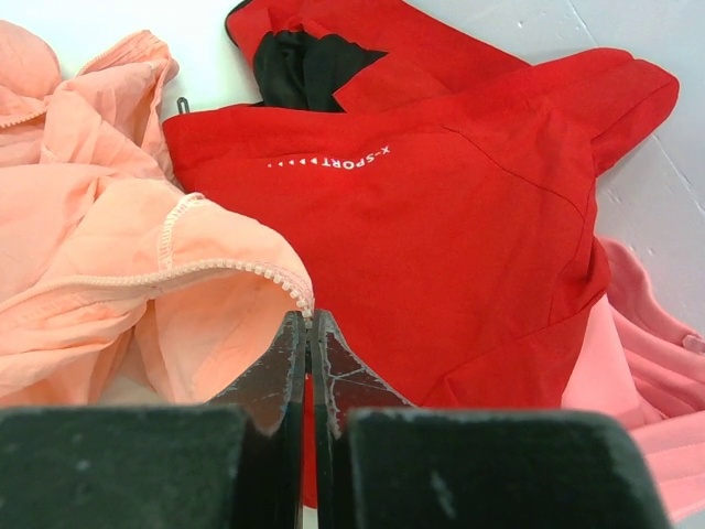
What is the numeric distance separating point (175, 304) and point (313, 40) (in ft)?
1.180

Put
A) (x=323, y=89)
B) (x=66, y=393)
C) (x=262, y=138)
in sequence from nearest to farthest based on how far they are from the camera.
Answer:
(x=66, y=393)
(x=262, y=138)
(x=323, y=89)

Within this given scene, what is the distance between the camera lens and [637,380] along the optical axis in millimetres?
377

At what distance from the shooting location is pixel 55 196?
0.856ft

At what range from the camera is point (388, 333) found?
0.292 metres

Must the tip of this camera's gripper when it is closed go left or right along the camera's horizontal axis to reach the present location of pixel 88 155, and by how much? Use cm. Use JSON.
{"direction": "left", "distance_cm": 15.6}

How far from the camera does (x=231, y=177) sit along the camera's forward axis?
1.140 feet

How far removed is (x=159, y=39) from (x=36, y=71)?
12.1 centimetres

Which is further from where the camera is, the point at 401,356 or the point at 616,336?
the point at 616,336

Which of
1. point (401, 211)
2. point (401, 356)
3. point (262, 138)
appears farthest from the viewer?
point (262, 138)

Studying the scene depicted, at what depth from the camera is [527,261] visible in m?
0.304

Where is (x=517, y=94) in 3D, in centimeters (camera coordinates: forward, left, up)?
(37.6, -12.5, 13.1)

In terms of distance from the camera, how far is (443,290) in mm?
305

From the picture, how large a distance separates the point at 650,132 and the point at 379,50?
0.237m

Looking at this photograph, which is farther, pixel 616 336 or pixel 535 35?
pixel 535 35

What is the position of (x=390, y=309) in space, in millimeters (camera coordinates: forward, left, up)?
(299, -23, -28)

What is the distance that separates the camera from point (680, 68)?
374 mm

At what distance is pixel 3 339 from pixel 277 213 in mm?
178

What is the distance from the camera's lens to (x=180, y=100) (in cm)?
39.4

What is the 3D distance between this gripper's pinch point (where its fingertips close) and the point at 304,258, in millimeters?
164

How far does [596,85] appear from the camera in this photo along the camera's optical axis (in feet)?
1.214

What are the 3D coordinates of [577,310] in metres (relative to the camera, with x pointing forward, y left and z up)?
(0.299, -0.136, -0.028)

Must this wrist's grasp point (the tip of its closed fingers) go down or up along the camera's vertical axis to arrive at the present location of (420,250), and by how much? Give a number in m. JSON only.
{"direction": "up", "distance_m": 0.026}

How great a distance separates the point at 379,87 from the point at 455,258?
18.3cm

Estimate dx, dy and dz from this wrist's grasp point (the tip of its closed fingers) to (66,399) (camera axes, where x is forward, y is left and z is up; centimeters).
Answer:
(9.1, 13.8, -5.4)

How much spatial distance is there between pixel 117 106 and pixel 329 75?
183 millimetres

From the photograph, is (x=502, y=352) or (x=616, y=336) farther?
(x=616, y=336)
